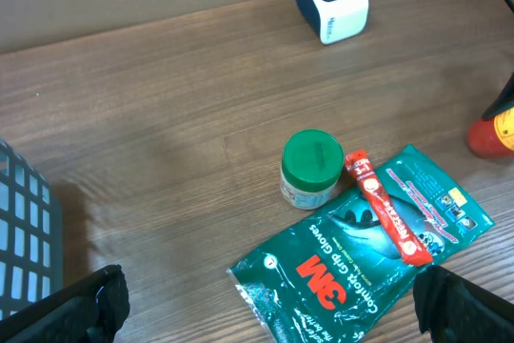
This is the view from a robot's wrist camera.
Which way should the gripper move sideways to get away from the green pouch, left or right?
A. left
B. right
A

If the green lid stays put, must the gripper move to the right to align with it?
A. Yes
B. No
A

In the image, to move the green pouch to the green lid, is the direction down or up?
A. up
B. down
A

